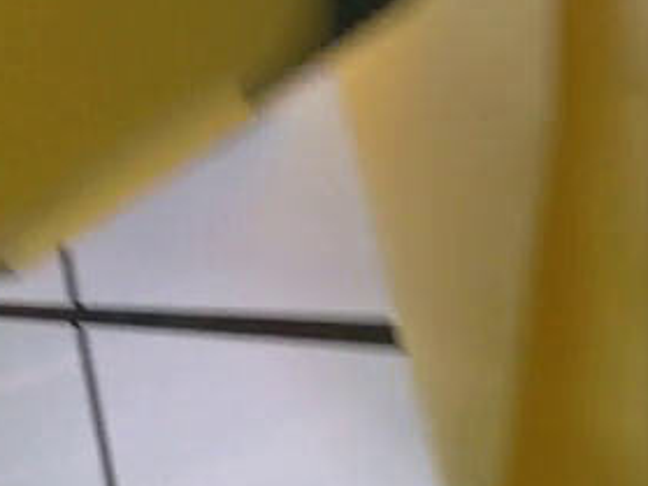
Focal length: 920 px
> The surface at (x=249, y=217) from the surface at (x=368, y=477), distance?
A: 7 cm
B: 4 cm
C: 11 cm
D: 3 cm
B
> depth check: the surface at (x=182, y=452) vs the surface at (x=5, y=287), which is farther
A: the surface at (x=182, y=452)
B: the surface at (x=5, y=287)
B
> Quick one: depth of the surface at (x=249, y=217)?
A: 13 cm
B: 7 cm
A
